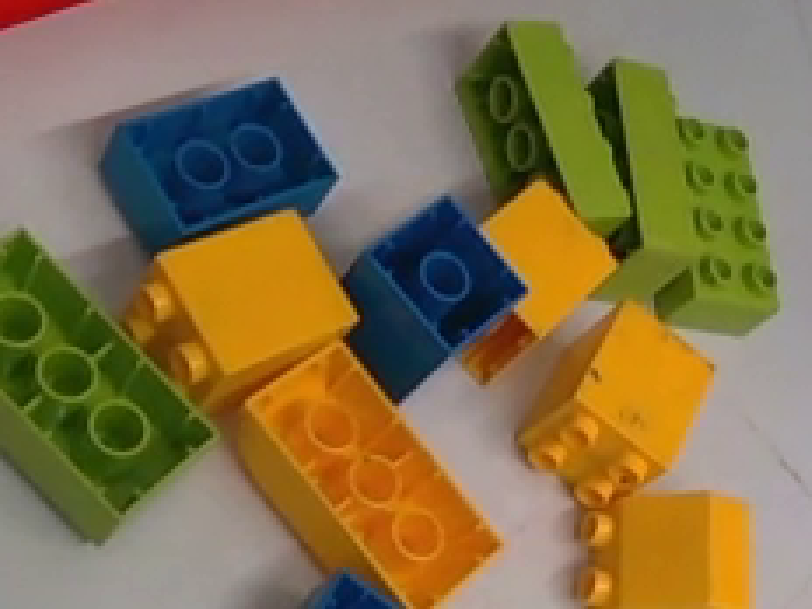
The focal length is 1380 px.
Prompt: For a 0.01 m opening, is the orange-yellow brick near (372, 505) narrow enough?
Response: No.

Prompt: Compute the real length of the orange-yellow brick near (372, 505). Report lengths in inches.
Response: 2.5 in.

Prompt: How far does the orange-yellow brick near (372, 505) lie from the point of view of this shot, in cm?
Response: 31.7 cm.

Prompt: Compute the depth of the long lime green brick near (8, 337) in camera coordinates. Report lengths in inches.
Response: 11.8 in.

